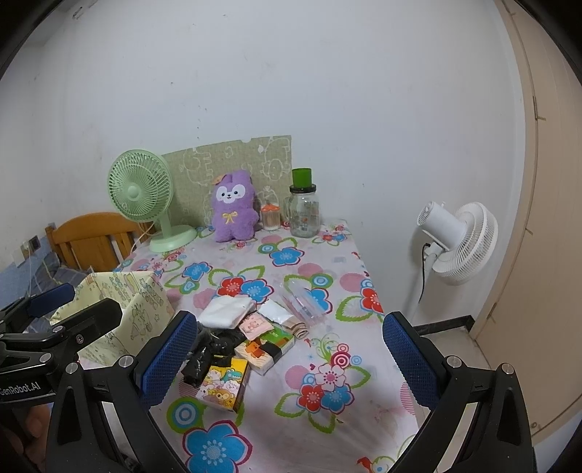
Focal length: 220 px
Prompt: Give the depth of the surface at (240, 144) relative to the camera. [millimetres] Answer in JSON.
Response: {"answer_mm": 640}

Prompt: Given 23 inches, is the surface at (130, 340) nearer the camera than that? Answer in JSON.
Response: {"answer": true}

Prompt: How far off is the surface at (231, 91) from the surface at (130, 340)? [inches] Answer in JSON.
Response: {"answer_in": 27.3}

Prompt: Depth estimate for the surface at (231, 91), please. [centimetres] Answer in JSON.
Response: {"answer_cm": 55.5}

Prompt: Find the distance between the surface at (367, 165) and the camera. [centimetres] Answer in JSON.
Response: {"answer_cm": 65.6}

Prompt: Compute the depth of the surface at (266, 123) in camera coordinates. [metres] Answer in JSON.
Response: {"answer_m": 0.607}

